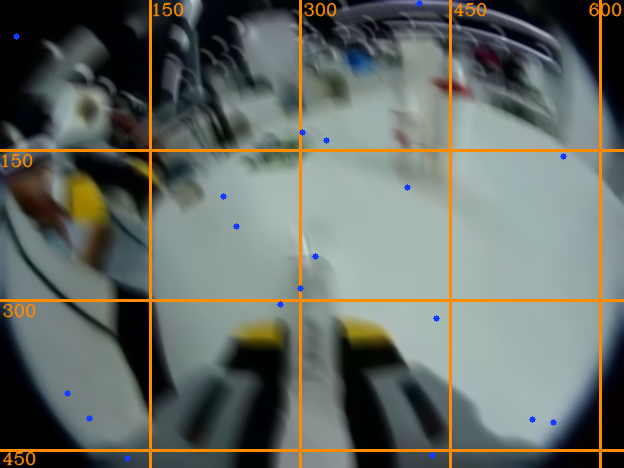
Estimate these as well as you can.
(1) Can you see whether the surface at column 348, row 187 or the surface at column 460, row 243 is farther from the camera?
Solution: the surface at column 348, row 187
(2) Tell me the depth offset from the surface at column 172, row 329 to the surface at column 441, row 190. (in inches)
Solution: 2.0 inches
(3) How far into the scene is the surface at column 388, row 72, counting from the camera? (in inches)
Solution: 70.1 inches
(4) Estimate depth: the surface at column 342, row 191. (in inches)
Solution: 9.7 inches
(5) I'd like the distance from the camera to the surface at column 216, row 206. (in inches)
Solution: 11.6 inches
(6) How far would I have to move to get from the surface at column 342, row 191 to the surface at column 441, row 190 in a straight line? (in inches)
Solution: 4.9 inches
